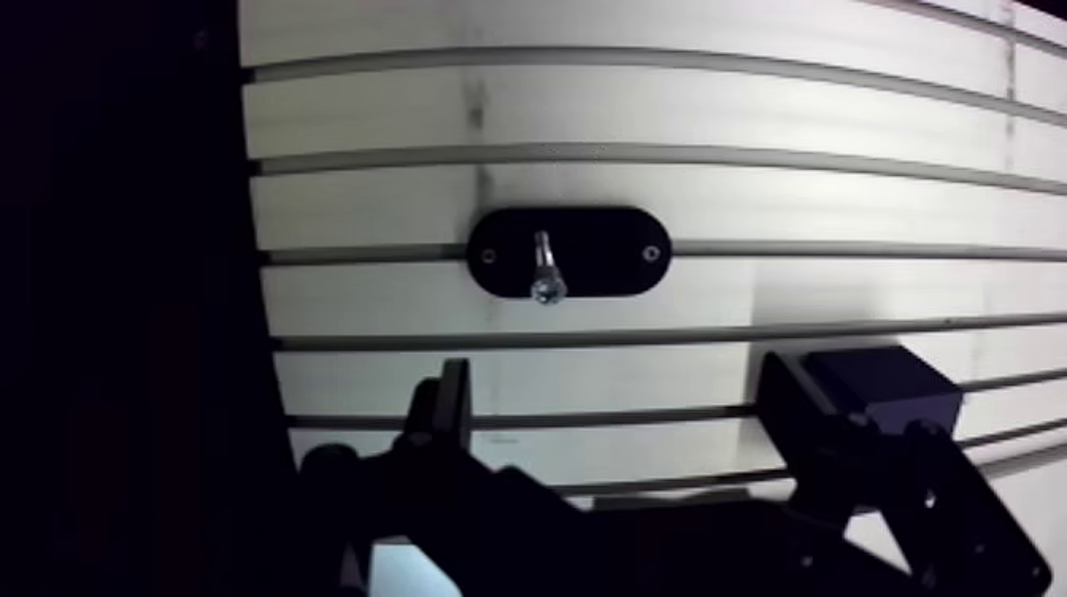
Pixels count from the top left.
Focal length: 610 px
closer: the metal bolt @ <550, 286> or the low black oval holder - the metal bolt
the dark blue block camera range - 290 millimetres
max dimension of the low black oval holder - 104 millimetres
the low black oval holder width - 46 millimetres
